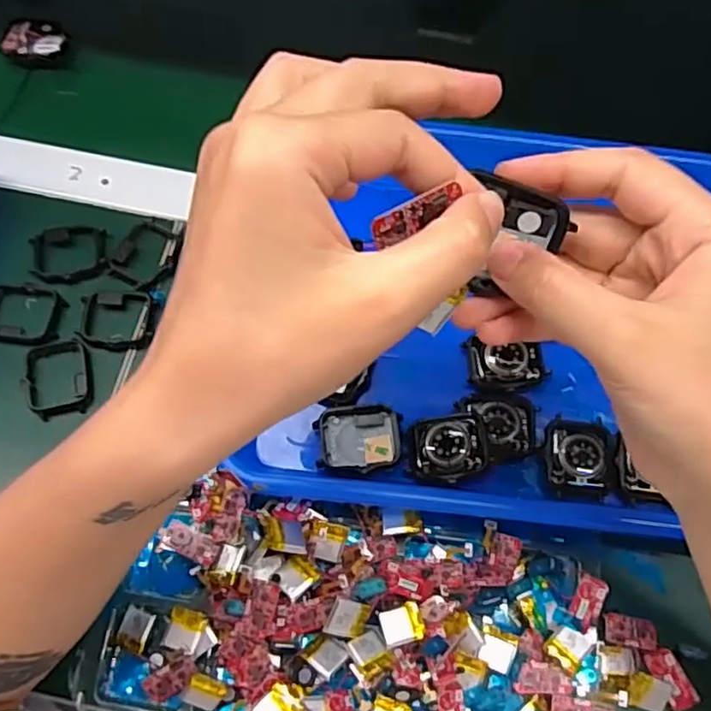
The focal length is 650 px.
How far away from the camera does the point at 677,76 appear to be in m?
1.766

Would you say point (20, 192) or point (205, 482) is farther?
point (20, 192)

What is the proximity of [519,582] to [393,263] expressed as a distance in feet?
0.739

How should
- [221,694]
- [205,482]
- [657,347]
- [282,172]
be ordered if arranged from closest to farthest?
[282,172] < [657,347] < [221,694] < [205,482]

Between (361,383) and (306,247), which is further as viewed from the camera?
(361,383)

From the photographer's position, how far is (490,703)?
0.312 metres

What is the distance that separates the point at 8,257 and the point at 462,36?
0.885 m

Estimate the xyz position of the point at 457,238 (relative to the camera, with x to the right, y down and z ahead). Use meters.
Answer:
(0.027, -0.030, 0.181)

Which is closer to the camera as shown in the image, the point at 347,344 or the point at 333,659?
the point at 347,344

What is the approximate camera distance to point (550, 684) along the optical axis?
30.8 cm

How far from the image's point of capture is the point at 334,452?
0.343 meters

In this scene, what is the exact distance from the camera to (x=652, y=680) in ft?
1.024

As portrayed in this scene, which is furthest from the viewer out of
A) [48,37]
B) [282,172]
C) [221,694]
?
[48,37]

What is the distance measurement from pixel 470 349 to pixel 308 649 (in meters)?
0.186

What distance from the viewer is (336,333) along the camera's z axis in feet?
0.563

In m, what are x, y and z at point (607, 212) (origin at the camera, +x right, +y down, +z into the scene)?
(0.087, -0.047, 0.232)

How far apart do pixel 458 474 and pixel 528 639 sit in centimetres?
9.1

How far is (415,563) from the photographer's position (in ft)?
1.052

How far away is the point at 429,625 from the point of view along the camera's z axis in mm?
320

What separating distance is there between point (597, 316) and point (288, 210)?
104 mm

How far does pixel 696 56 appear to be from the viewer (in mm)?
1723

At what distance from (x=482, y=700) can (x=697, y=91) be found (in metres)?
1.851

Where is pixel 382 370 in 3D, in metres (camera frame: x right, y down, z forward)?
(0.016, 0.011, 0.378)
